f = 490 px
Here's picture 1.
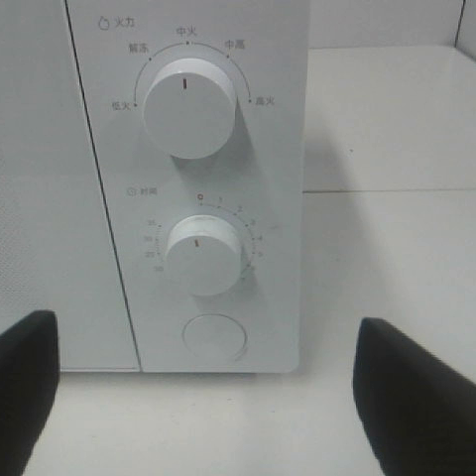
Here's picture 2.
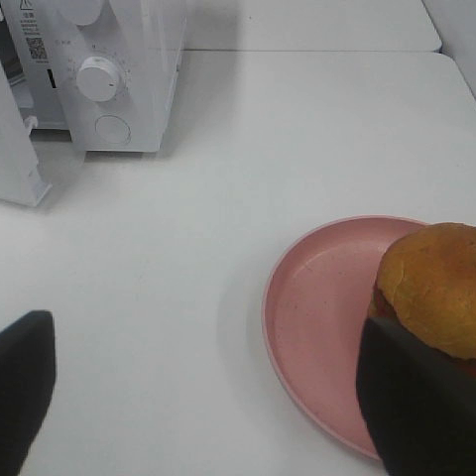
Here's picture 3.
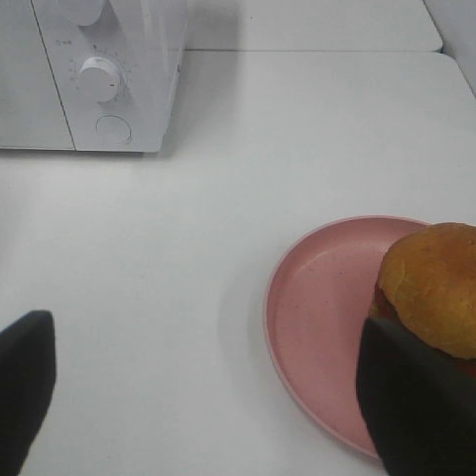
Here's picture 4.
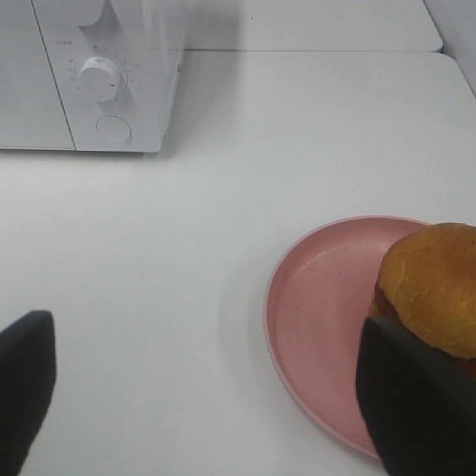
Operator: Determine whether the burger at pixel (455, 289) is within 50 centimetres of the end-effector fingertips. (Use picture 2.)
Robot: yes
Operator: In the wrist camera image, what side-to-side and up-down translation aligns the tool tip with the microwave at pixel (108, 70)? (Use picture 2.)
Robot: 8.4 centimetres left and 3.8 centimetres up.
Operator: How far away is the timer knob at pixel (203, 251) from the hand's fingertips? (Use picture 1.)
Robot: It's 10.7 centimetres.
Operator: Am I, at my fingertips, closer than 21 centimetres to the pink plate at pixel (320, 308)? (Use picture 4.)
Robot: no
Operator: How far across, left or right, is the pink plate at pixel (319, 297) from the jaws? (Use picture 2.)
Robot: Just about 9.2 centimetres right.
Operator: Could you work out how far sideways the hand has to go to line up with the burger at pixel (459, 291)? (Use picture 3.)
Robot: Around 14.1 centimetres right.
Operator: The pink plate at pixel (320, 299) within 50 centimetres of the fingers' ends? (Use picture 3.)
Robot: yes
